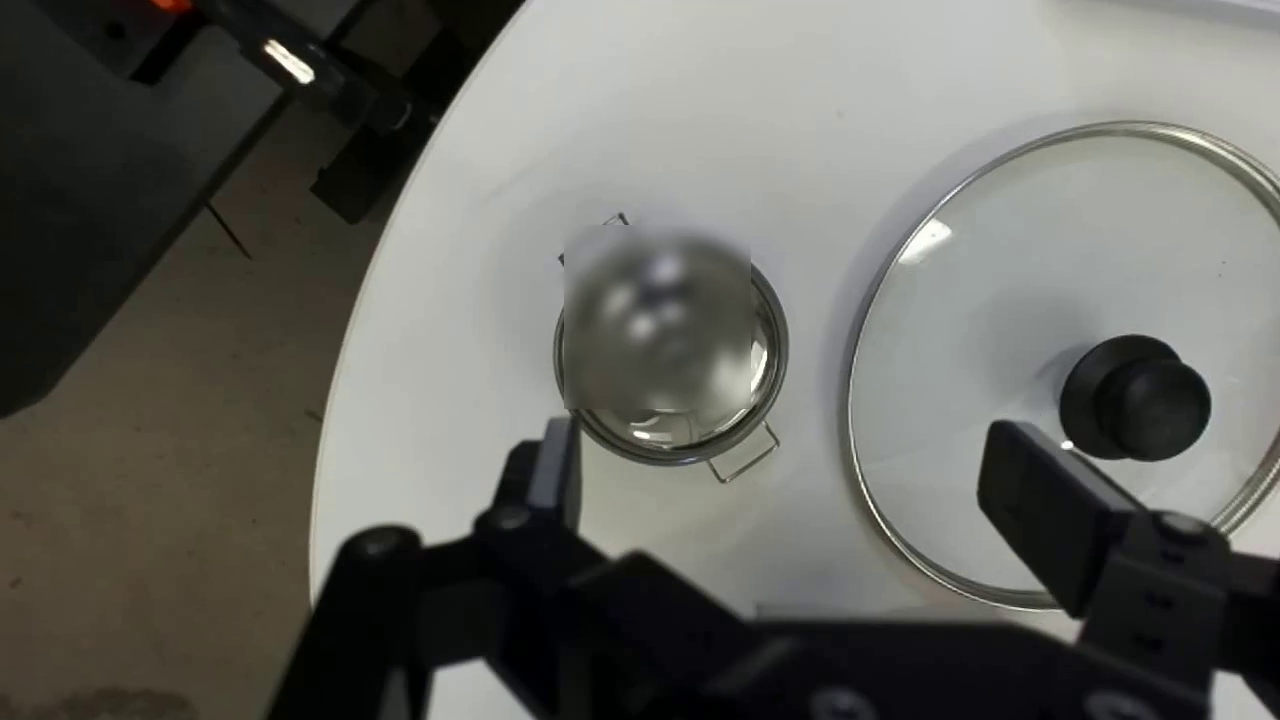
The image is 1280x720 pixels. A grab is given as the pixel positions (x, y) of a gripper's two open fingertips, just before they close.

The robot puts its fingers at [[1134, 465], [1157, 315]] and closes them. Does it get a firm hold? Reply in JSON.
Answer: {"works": true}

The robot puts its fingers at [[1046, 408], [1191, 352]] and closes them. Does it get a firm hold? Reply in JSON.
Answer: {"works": true}

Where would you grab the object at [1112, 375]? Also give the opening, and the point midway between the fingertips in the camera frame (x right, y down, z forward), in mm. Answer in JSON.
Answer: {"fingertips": [[1105, 307], [1132, 475]], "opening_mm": 88, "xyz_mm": [226, 15, 348]}

